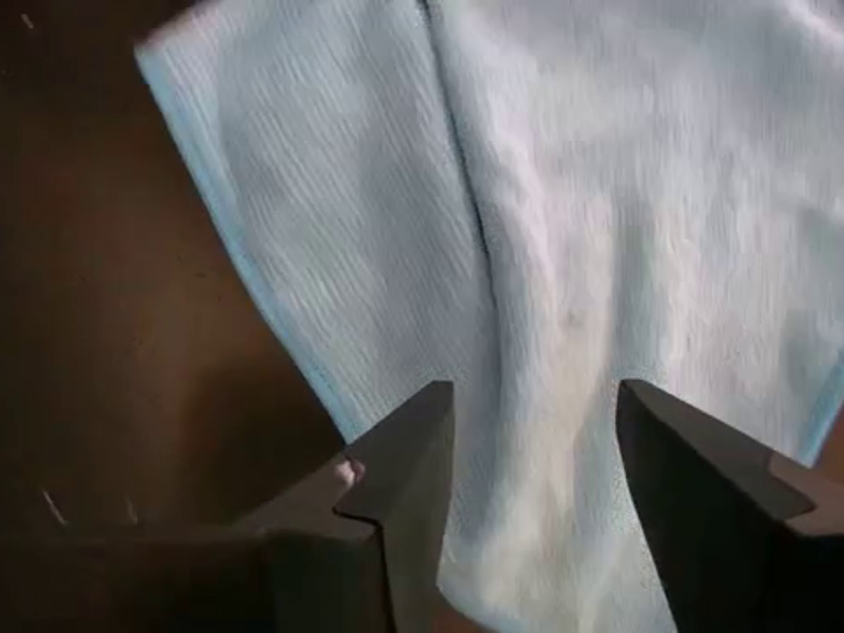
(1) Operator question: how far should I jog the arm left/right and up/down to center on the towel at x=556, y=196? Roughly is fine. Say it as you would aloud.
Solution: one centimetre right, three centimetres up
